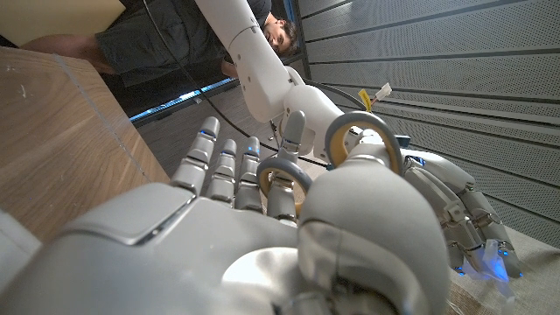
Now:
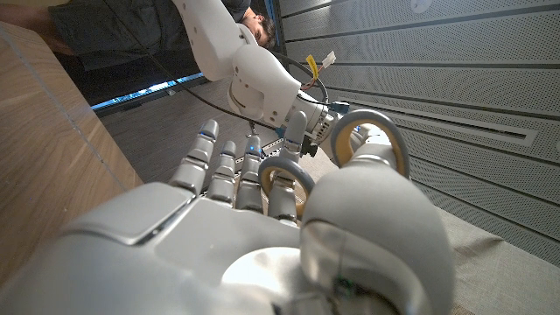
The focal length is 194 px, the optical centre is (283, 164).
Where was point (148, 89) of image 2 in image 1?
[177, 99]
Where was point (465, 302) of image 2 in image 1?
out of view
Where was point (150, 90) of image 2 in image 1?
[178, 100]
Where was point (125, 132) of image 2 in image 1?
[159, 140]
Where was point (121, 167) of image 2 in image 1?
[158, 177]
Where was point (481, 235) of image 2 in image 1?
[538, 248]
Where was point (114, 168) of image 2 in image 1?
[153, 179]
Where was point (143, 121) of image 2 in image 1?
[174, 129]
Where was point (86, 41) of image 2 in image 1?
[125, 61]
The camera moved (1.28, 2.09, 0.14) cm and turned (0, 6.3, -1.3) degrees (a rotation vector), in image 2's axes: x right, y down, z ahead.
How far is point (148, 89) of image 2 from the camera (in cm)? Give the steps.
Match in image 1: (177, 99)
Lens distortion: small, but non-square pixels can throw off triangulation
Estimated depth ≈ 162.6 cm
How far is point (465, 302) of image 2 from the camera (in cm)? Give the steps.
Match in image 1: out of view, so can't triangulate
Estimated depth ≈ 49.2 cm
